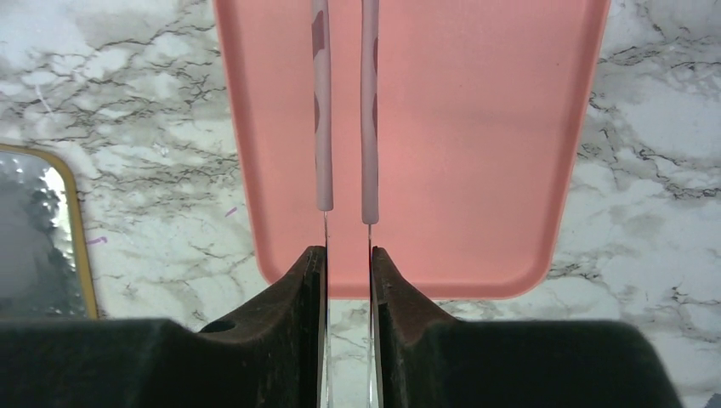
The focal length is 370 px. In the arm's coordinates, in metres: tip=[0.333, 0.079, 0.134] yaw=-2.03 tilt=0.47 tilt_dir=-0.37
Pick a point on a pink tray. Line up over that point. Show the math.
Pink tray: at (486, 63)
Where the gripper would land: (363, 166)
Error right in the picture ≈ 0.077 m
Error up in the picture ≈ 0.068 m
Picture right, in the arm's axes = (cos(yaw), sin(yaw)) = (cos(-2.03), sin(-2.03)) = (-0.443, -0.896)
Picture up, in the arm's axes = (-sin(yaw), cos(yaw)) = (0.896, -0.443)
Move = error right * picture right + error up * picture up = 0.077 * (-0.443, -0.896) + 0.068 * (0.896, -0.443) = (0.027, -0.099) m
New position = tip + move = (0.333, 0.079) + (0.027, -0.099) = (0.360, -0.020) m
Distance to move = sqrt(0.027^2 + (-0.099)^2) = 0.103 m
Lined up to begin with (within 0.02 m)? 0.103 >= 0.02, so no
